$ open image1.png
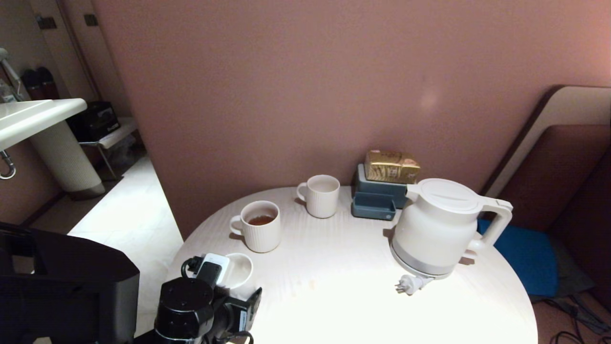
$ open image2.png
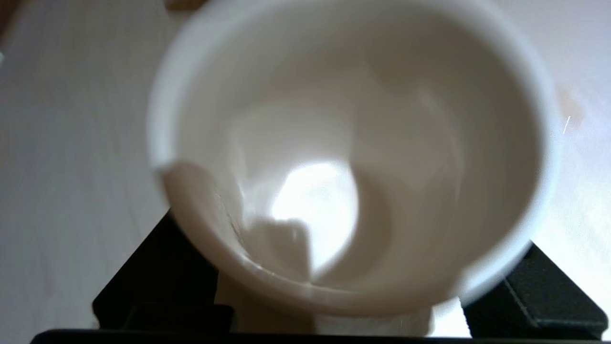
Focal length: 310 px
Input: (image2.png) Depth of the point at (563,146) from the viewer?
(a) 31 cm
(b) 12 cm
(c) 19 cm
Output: (c) 19 cm
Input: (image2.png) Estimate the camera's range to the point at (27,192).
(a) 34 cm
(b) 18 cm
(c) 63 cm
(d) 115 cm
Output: (b) 18 cm
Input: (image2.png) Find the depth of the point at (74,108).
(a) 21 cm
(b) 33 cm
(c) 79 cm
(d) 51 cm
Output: (a) 21 cm
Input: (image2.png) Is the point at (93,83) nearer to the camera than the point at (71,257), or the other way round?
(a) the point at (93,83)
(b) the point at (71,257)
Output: (b) the point at (71,257)
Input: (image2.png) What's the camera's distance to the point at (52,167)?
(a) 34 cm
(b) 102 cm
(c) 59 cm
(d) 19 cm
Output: (d) 19 cm
